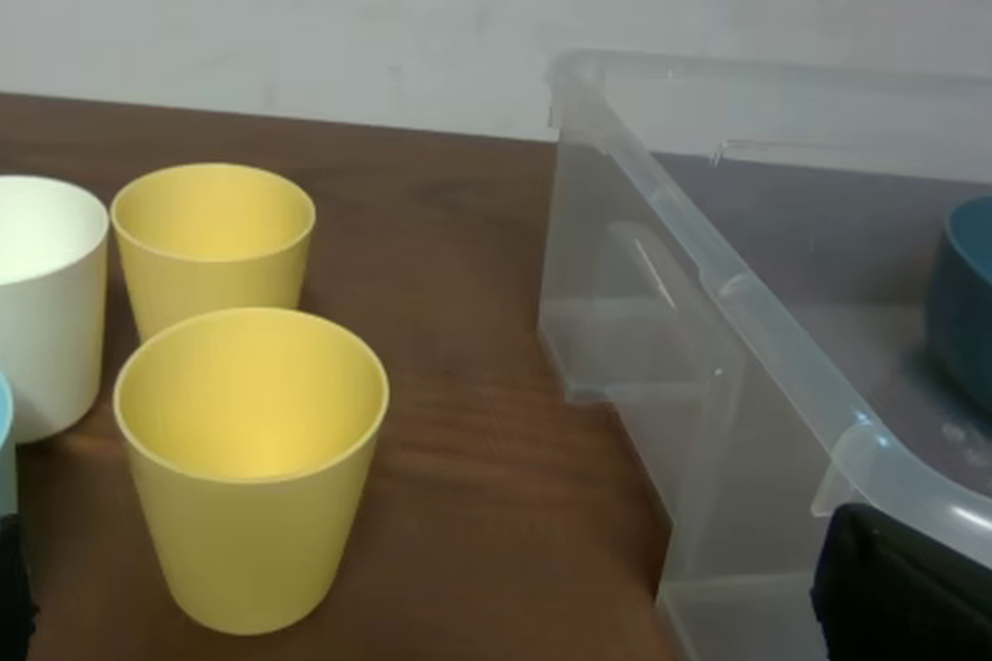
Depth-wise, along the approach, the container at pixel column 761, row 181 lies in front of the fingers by 31.4cm.
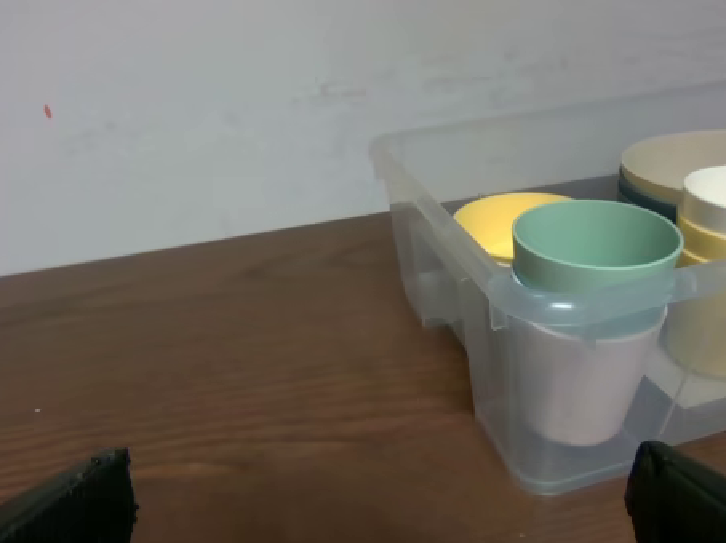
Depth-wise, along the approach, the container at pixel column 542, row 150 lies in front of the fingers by 38.3cm.
